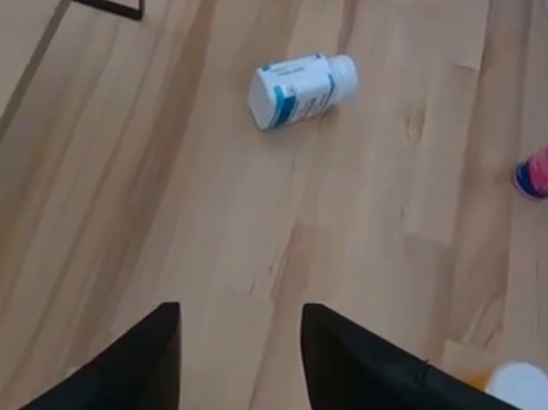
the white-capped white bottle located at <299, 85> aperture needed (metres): 0.049
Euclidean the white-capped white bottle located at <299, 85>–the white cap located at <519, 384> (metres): 0.262
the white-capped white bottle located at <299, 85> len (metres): 0.089
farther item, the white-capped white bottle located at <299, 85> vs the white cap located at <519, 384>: white-capped white bottle
